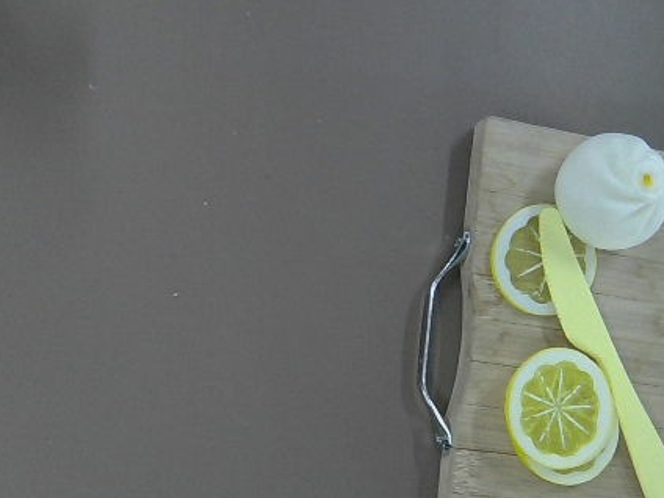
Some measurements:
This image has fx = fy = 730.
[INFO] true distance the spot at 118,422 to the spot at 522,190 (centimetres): 23.8
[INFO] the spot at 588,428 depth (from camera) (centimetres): 36.4
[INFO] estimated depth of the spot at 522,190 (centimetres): 39.2
